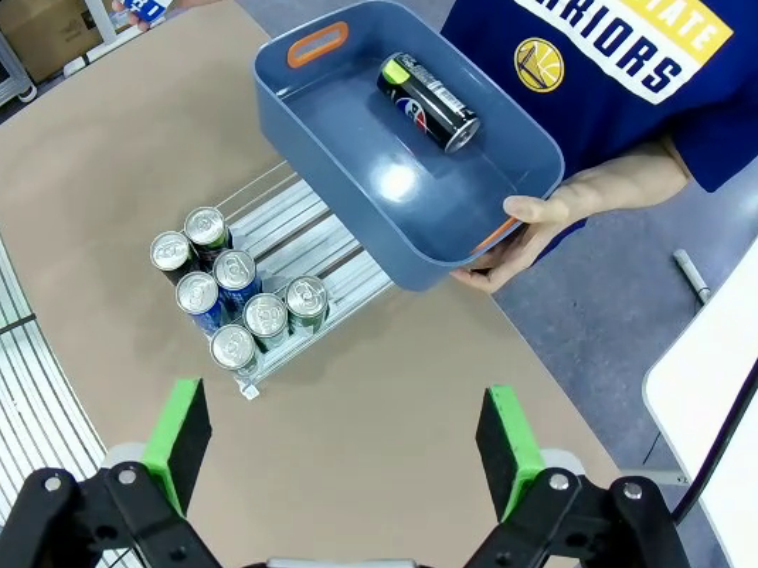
Length of the black can at [418, 95] (longest side)? A rough figure will do.
Answer:
12 centimetres
What's the depth to the blue-grey bin? A rough figure will do.
Answer:
52 centimetres
Can you tell how far the blue can at [199, 300] is from the camera? A rough figure will do.
Answer:
58 centimetres
